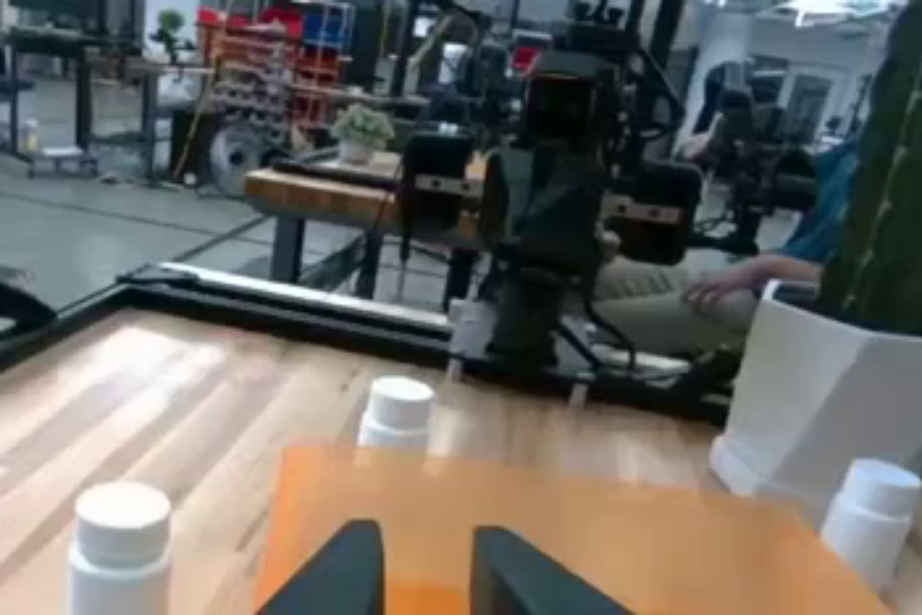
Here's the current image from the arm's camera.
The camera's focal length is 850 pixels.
How much does the wrist need to advance for the fingertips to be even with the bottle at (122, 529)?
(A) 30.3 centimeters (B) 50.3 centimeters (C) 18.3 centimeters
C
How far laterally do the gripper fingers have to travel to be aligned with the bottle at (122, 529)?
(A) right 9.7 centimeters (B) left 9.7 centimeters
B
